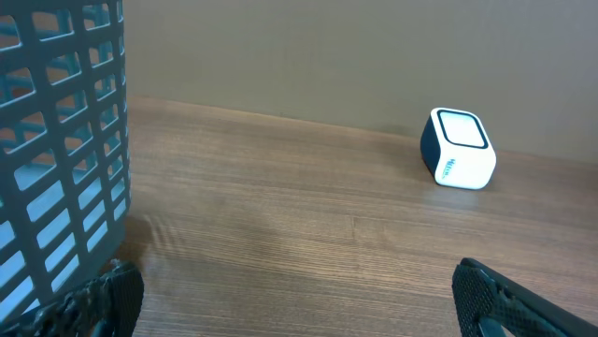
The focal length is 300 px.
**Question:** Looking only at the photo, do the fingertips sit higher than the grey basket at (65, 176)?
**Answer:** No.

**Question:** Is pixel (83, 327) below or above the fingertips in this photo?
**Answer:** In the photo, pixel (83, 327) is below the fingertips.

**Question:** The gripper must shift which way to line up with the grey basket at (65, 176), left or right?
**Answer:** The grey basket at (65, 176)? left.

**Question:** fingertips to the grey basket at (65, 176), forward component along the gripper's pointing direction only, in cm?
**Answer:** 9.6cm ahead.

